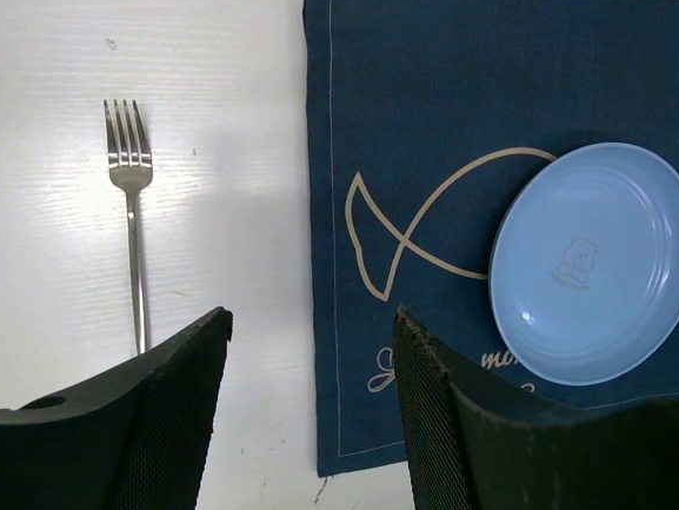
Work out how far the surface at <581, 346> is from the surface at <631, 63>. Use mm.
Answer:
Around 238 mm.
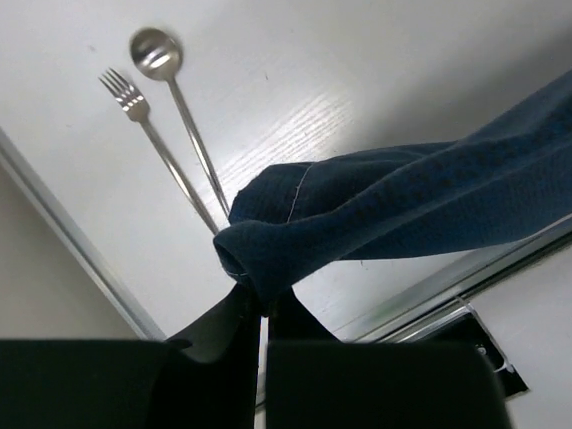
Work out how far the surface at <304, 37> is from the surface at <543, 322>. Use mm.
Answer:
Around 382 mm.
